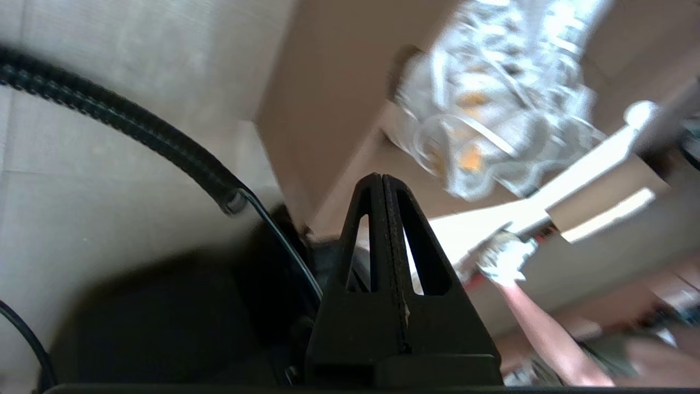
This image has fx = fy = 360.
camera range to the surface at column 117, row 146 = 29.4 cm
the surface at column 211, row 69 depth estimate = 27.3 cm
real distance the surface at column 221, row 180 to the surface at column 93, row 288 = 35.5 cm
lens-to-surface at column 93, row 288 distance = 45.6 cm
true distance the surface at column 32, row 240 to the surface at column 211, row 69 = 25.0 cm
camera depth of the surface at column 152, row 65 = 25.0 cm
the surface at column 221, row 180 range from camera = 22.9 cm
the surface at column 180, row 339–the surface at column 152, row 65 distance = 25.5 cm
